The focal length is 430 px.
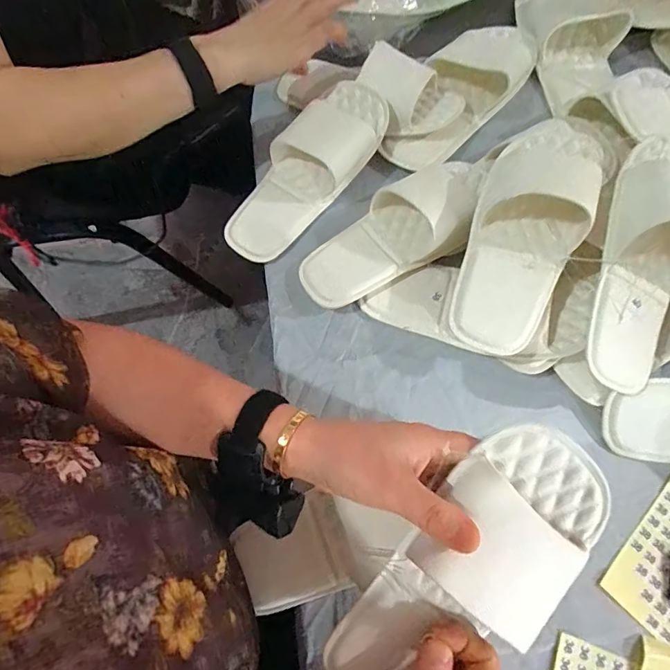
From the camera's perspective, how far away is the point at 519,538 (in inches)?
10.07

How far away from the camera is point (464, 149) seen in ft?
1.73

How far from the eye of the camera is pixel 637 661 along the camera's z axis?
0.36 meters

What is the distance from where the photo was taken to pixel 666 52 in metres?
0.58

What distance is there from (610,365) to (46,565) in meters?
0.43

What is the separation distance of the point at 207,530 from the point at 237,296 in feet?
2.88

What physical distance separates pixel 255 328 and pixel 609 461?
0.91 metres

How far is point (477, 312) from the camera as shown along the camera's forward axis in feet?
1.32

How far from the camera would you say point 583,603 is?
1.232 ft

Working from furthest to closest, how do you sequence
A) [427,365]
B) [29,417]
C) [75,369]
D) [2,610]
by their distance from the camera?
[427,365]
[75,369]
[29,417]
[2,610]

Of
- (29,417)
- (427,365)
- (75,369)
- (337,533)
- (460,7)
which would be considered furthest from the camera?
(460,7)

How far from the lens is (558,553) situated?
26.3cm

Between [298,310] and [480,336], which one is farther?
[298,310]

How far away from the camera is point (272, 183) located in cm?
51.4

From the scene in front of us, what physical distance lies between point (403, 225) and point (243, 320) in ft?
2.53

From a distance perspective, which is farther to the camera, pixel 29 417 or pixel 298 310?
pixel 298 310

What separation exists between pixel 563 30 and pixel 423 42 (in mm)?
181

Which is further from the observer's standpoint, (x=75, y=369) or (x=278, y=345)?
(x=278, y=345)

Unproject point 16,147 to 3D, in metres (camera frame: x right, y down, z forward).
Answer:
(-0.320, -0.189, 0.436)

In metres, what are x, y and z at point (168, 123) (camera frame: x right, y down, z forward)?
(-0.180, -0.229, 0.469)

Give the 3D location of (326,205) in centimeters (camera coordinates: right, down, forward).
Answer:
(-1.0, -15.1, 50.5)

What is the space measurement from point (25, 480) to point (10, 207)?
691 mm

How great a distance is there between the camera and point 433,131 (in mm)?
506
